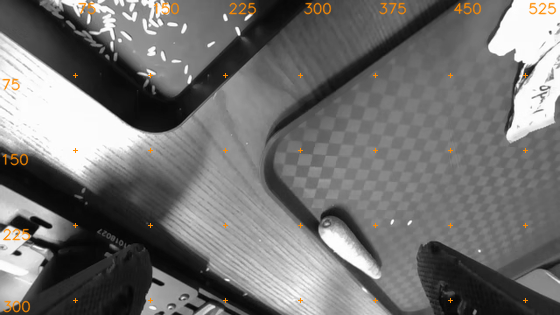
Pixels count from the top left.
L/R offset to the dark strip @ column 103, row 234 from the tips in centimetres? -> 14.8 centimetres left.
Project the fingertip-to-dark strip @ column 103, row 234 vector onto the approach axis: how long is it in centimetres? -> Roughly 11.1 centimetres.
